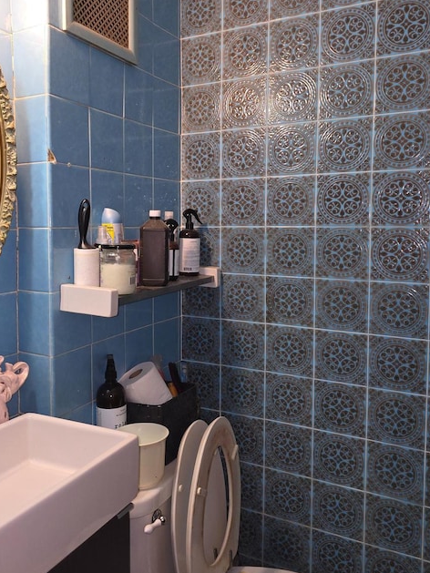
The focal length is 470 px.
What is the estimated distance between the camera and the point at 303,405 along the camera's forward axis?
158 cm

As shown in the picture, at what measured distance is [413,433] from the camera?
4.74ft

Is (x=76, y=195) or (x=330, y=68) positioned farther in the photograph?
(x=330, y=68)

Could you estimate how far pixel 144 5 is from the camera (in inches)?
55.0

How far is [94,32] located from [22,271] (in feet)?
2.15

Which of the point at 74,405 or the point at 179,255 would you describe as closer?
the point at 74,405

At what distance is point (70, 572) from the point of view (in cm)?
87

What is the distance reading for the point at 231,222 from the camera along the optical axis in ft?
5.26

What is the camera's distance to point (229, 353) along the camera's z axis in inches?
65.7

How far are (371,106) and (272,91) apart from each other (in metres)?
0.31

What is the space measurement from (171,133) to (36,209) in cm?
65

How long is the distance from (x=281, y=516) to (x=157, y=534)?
1.92 ft

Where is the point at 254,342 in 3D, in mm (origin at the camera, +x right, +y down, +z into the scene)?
(132, 188, 1626)

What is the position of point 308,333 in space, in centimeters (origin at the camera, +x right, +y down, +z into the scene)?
(30, 15, 154)

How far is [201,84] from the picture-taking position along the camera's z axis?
1583 mm

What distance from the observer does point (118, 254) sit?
3.94 ft

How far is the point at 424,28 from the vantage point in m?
1.29

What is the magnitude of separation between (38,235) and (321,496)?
1.20 meters

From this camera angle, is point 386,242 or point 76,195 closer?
point 76,195

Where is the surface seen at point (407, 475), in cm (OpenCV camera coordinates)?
(56, 55, 147)

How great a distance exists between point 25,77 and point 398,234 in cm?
110
